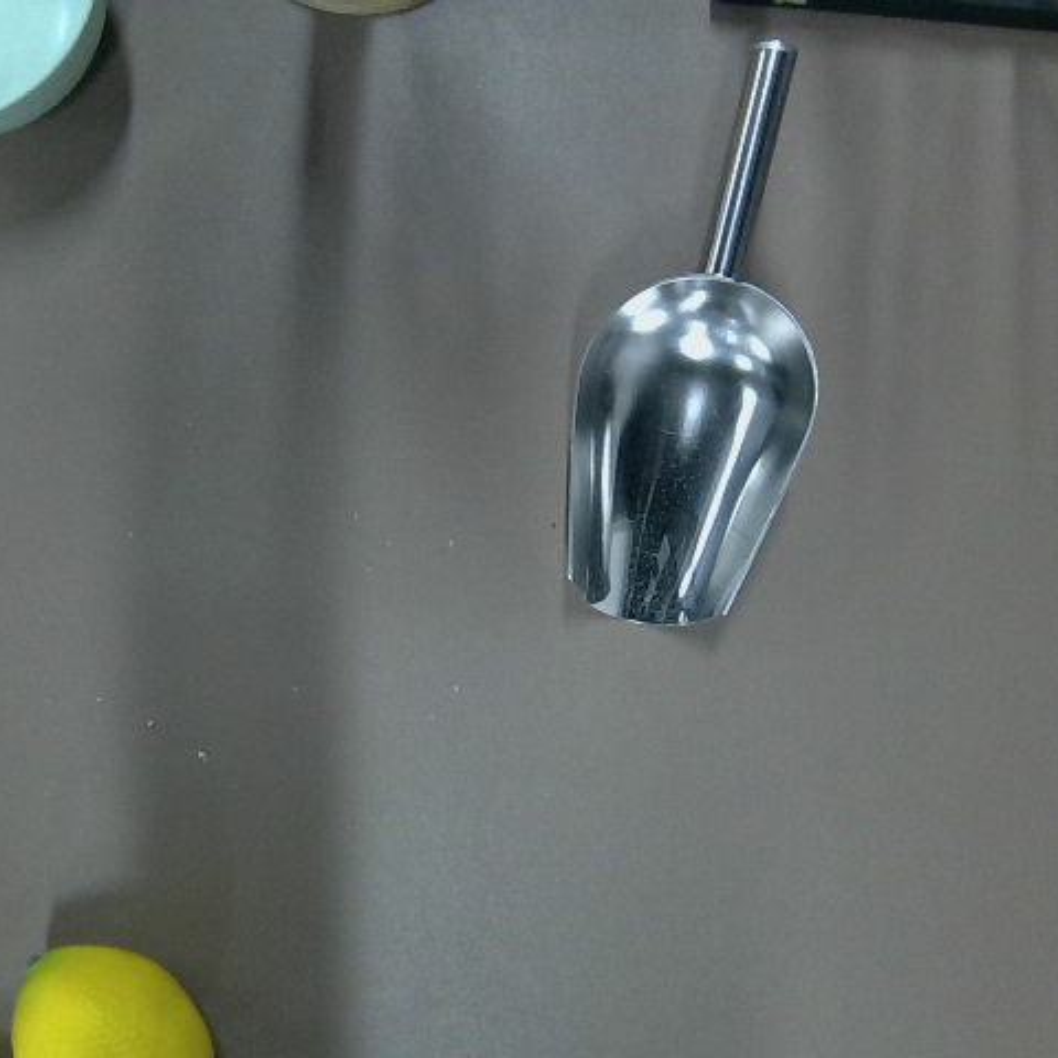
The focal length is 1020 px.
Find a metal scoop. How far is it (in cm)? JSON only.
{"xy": [697, 380], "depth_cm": 42.6}
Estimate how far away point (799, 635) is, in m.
0.45
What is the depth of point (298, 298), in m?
0.45
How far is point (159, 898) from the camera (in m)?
0.45
